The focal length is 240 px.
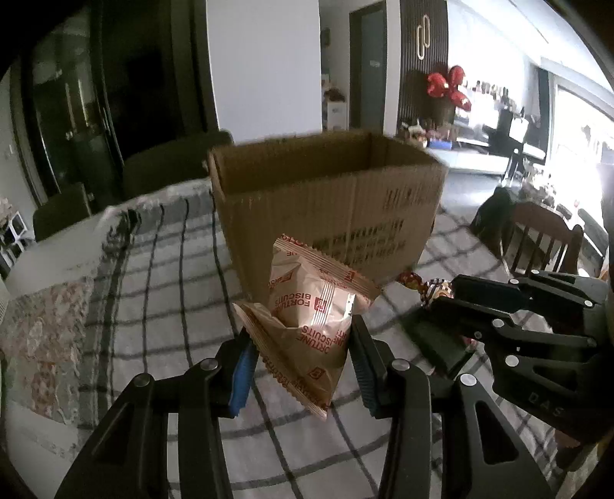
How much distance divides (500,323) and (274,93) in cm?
134.7

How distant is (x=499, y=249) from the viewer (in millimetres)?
365

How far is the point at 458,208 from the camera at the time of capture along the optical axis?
5.956ft

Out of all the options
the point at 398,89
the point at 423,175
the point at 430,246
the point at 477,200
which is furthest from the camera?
the point at 477,200

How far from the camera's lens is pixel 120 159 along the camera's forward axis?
1052mm

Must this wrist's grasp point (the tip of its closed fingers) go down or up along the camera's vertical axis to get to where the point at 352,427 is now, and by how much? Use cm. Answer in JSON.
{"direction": "down", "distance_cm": 11.1}

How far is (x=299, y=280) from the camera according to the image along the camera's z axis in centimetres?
10.4

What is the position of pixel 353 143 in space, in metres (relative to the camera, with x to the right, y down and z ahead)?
(0.069, -0.164, 0.297)

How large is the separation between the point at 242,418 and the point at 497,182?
12.401ft

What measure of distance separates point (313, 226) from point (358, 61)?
11.417ft

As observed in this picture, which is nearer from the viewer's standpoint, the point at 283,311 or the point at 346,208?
the point at 283,311

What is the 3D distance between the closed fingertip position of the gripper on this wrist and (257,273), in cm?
8.1

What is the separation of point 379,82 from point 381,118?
473 mm

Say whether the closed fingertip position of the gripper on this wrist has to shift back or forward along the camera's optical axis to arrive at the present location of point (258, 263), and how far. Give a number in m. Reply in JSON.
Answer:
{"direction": "forward", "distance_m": 0.059}

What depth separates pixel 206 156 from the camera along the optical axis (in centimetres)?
56.6

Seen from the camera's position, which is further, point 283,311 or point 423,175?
point 423,175

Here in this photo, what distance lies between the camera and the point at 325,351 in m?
0.09

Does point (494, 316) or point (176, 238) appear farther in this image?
point (176, 238)

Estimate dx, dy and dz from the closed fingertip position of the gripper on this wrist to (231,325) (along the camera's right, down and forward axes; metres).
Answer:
(-0.081, 0.037, 0.118)

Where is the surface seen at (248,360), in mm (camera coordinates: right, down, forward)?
(-23, 40, 88)

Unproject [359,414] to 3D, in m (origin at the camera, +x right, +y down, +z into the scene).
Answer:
(0.050, 0.137, 0.175)

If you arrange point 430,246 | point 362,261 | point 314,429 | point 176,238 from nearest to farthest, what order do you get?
1. point 314,429
2. point 362,261
3. point 430,246
4. point 176,238

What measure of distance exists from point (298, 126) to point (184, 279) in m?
1.21

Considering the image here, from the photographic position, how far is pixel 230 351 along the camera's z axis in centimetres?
8.6

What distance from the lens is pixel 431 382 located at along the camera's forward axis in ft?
0.22

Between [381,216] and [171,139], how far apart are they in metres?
1.50

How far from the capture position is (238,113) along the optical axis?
3.450 feet
